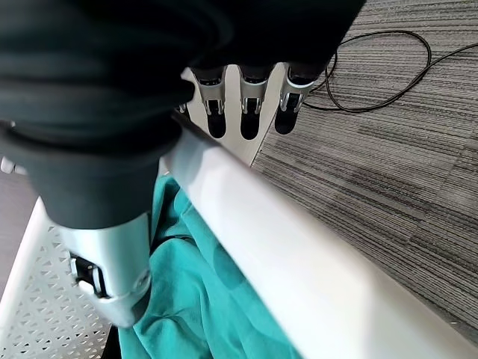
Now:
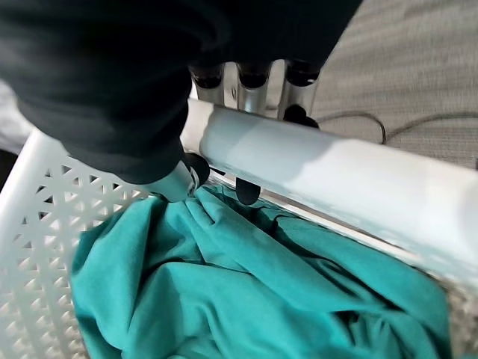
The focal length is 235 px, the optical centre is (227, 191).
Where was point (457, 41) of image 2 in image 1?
out of view
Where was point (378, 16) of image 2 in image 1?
out of view
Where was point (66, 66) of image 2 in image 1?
on the gripper
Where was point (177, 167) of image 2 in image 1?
on the gripper
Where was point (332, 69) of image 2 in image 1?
out of view
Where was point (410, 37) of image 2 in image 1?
out of view
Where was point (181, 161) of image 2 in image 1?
on the gripper
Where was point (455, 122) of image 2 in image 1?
out of view
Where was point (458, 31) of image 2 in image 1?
out of view
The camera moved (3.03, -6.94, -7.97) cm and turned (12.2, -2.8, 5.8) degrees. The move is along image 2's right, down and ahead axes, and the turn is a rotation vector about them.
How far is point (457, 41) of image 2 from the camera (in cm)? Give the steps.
In image 1: out of view, so can't triangulate
Estimated depth ≈ 55.9 cm
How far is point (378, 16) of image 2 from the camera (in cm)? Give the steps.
In image 1: out of view, so can't triangulate
Estimated depth ≈ 73.2 cm
